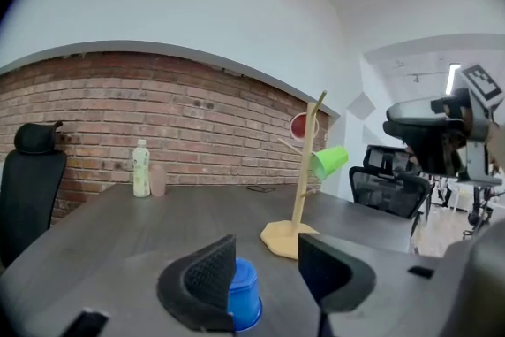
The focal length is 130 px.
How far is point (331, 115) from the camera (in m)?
1.153
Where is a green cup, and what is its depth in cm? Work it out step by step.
Pixel: (325, 162)
Edges: (321, 151), (336, 170)
Size in pixels = sqrt((336 - 321)^2 + (170 - 151)^2) = 24 px
Real size: about 5.4 cm
Depth = focal length * real size / size in pixels = 130 * 5.4 / 24 = 29.2 cm
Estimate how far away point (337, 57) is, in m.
1.021
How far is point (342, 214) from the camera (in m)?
0.510
